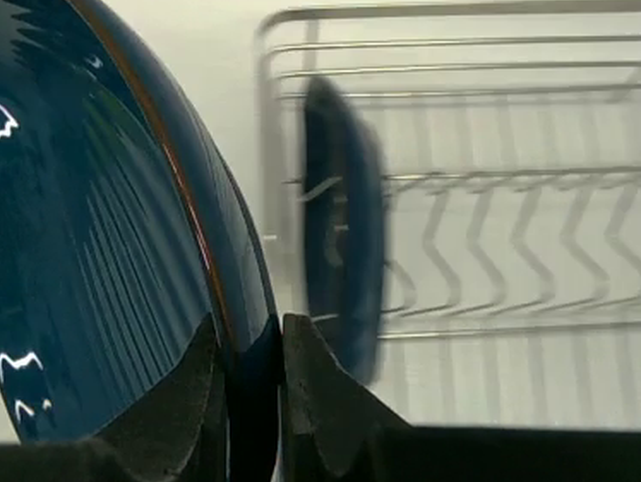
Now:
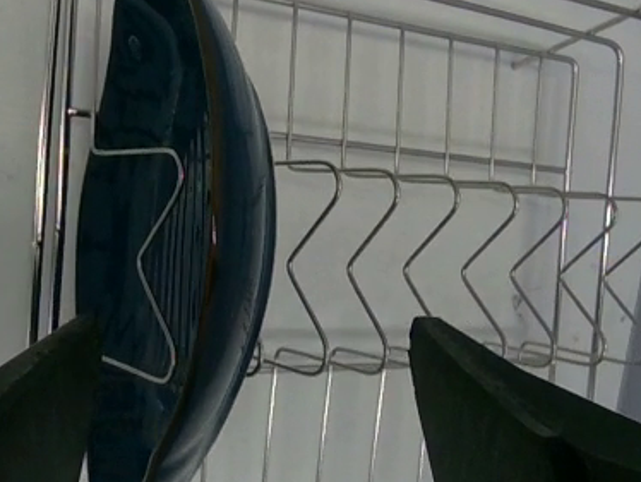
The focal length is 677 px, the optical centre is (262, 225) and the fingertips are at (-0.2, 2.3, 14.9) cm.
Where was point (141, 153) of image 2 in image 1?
[318, 194]
